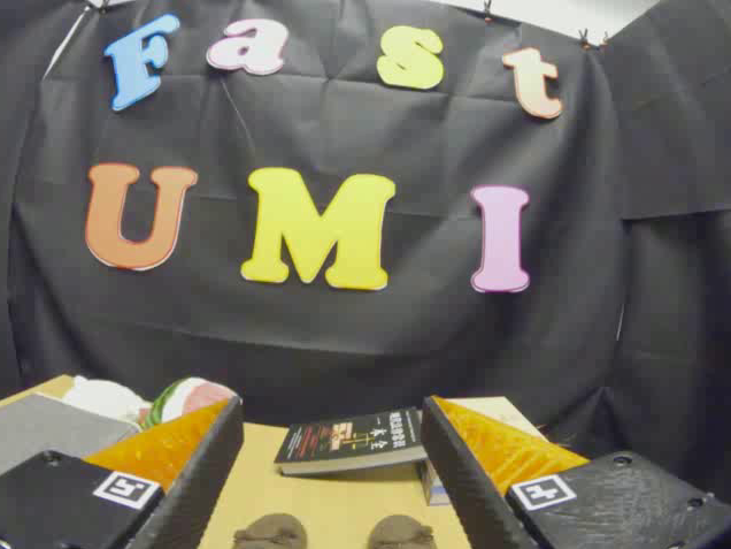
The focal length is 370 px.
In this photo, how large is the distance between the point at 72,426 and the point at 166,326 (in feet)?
1.650

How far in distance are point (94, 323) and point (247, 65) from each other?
0.940m

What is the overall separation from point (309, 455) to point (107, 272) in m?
0.732

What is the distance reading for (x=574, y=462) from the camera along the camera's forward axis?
8.7cm

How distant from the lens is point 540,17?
0.880 meters

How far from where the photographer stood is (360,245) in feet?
2.865

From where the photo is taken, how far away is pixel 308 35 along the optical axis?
0.866 meters

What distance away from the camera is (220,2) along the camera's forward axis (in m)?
0.841

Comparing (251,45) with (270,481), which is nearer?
(270,481)

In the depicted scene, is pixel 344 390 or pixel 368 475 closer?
pixel 368 475

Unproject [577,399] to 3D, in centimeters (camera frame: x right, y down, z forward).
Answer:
(60.9, 43.2, 88.3)

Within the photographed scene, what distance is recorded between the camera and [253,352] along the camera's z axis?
84.1 cm

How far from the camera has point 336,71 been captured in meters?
0.870

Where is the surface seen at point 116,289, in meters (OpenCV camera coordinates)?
(-0.648, 0.064, 0.814)

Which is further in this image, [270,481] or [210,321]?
[210,321]

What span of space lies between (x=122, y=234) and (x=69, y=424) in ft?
2.168

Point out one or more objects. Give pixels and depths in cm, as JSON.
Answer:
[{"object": "dark-covered book", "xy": [349, 441], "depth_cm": 59.1}, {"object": "pale book", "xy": [510, 414], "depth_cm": 59.6}, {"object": "table", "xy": [321, 495], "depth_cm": 50.3}]

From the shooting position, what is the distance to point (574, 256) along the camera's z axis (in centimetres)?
88.3
